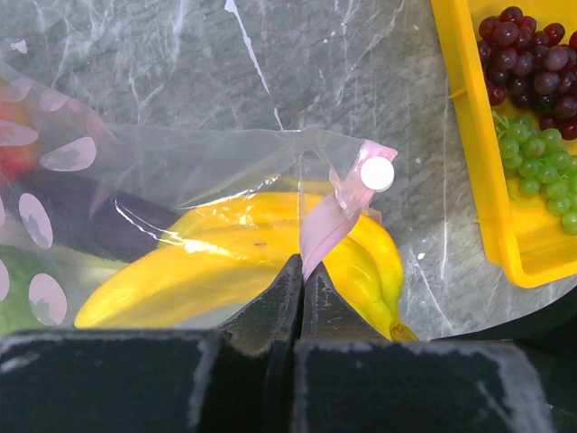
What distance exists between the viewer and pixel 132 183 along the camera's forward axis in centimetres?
34.5

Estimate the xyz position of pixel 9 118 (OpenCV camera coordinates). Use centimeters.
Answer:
(-22.4, -7.9, 33.3)

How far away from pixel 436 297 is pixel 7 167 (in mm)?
397

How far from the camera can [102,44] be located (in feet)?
1.145

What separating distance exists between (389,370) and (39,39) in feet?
1.356

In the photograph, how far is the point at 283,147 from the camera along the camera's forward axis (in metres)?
0.360

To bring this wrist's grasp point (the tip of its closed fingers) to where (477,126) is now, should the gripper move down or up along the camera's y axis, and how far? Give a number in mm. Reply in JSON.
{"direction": "up", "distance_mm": 96}

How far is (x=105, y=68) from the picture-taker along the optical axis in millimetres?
349

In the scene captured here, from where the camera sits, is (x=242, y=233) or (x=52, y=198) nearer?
(x=242, y=233)

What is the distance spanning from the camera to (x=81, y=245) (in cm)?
33.2

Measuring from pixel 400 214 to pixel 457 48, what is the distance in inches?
6.32

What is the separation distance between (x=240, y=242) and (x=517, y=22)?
1.015ft

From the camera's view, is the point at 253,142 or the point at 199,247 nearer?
the point at 199,247

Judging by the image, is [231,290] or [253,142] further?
[253,142]

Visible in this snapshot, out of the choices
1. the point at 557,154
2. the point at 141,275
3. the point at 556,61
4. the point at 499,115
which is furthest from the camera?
the point at 499,115

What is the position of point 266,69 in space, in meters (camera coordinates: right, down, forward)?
(-0.019, -0.135, 0.361)

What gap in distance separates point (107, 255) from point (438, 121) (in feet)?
1.069

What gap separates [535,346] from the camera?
15.3 cm

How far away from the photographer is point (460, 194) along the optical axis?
1.248 ft

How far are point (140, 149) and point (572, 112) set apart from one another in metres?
0.391

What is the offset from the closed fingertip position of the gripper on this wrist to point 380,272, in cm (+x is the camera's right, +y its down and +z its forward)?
(4.4, 1.3, 6.6)

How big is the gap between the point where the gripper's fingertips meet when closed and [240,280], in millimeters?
104

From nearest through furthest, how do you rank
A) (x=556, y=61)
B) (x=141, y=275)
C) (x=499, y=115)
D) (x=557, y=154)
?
1. (x=141, y=275)
2. (x=556, y=61)
3. (x=557, y=154)
4. (x=499, y=115)

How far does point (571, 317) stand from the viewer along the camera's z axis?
0.134 metres

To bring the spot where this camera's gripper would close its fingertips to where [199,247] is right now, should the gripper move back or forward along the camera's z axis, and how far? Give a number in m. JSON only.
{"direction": "forward", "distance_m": 0.107}

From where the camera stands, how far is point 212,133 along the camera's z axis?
0.358 metres

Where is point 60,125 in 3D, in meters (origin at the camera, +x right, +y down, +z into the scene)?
(-0.189, -0.076, 0.342)
